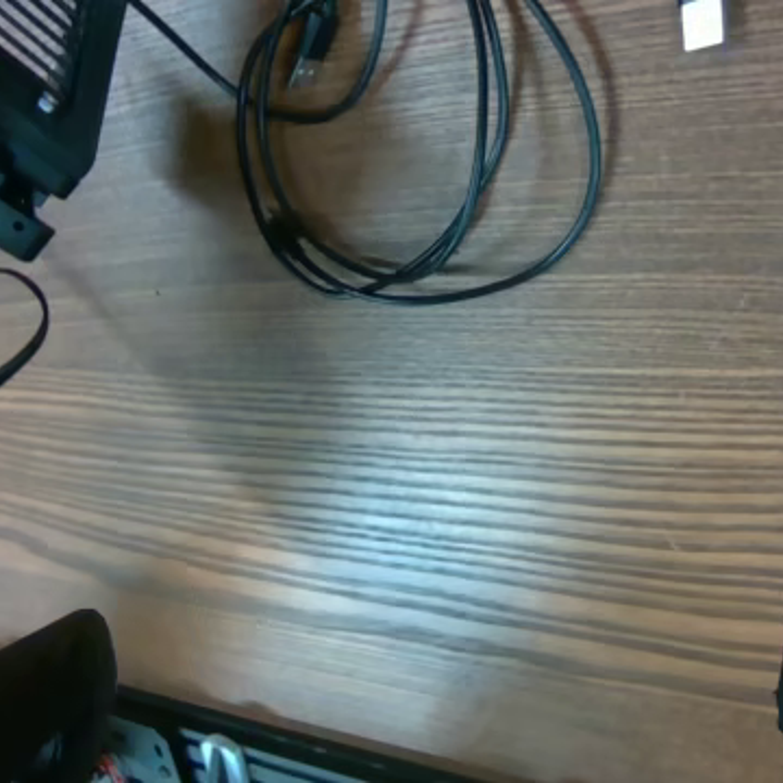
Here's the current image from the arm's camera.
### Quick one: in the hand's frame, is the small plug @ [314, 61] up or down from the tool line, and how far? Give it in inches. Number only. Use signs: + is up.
2.9

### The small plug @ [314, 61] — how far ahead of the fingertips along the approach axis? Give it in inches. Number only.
8.7

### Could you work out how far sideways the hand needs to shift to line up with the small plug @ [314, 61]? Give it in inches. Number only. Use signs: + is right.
-2.2

